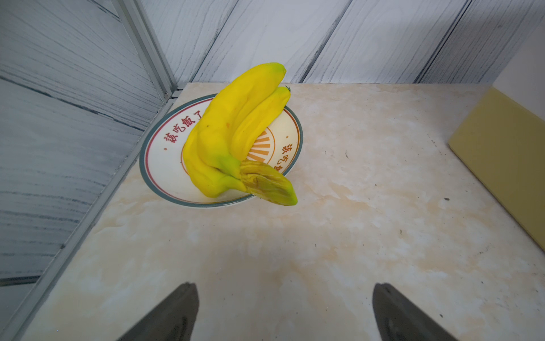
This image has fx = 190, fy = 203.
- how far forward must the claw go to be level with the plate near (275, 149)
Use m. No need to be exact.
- Around 0.17 meters
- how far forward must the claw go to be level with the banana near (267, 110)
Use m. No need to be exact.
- Around 0.19 meters
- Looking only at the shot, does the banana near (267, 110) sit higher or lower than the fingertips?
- Higher
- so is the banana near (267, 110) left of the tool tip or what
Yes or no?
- Yes
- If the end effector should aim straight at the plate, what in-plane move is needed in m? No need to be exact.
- Left: 0.00 meters / up: 0.01 meters
